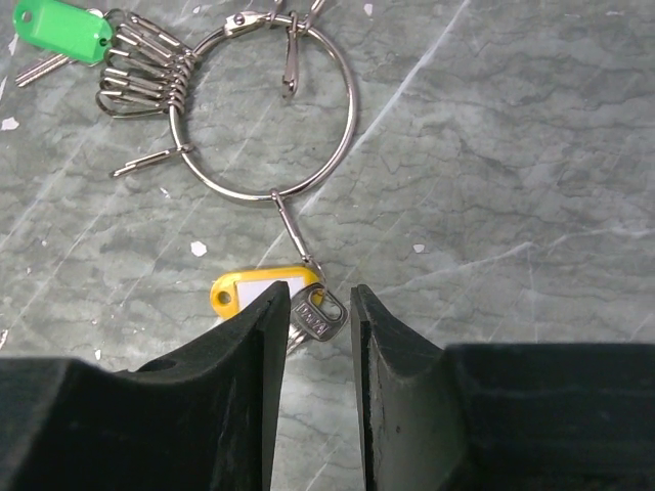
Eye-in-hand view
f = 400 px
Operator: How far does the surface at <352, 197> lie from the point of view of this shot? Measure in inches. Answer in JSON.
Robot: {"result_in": 6.9}
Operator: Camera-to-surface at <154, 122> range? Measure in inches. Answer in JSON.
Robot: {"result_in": 7.3}
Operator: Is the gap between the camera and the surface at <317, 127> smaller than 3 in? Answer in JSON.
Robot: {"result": false}
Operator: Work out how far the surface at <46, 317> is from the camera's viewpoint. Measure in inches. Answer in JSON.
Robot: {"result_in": 7.3}
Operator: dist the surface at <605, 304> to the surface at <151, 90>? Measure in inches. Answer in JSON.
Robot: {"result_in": 8.6}
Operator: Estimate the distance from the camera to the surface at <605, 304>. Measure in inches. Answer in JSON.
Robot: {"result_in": 6.5}
